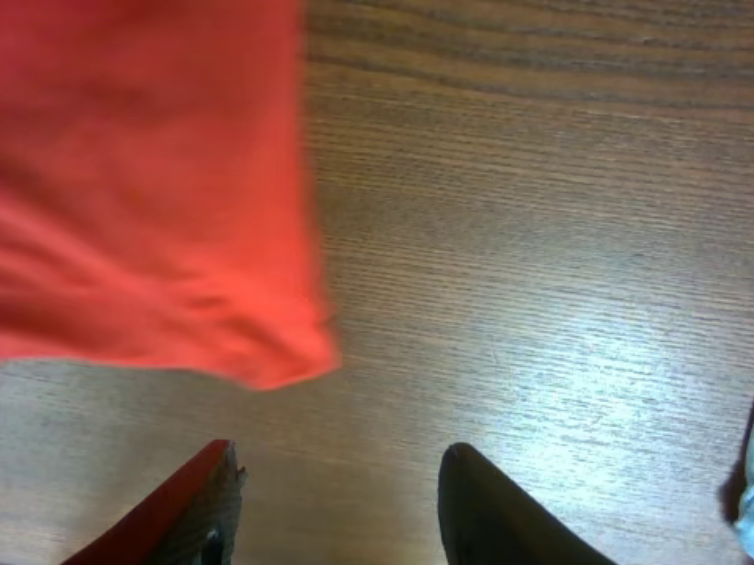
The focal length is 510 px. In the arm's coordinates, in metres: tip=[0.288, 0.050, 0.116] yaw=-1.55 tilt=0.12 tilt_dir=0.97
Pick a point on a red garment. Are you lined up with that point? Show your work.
Red garment: pixel (76, 226)
Where the gripper would land: (369, 258)
Error right in the image ~ -0.129 m
Error up in the image ~ 0.011 m
Image right, in the arm's axes = (cos(yaw), sin(yaw)) = (cos(-1.55), sin(-1.55)) = (0.021, -1.000)
Image up, in the arm's axes = (-sin(yaw), cos(yaw)) = (1.000, 0.021)
Move = error right * image right + error up * image up = -0.129 * (0.021, -1.000) + 0.011 * (1.000, 0.021) = (0.008, 0.129) m
New position = tip + move = (0.288, 0.050) + (0.008, 0.129) = (0.296, 0.179) m
Length of the move = sqrt(0.008**2 + 0.129**2) = 0.129 m
Lined up (within 0.02 m)? 0.129 >= 0.02, so no
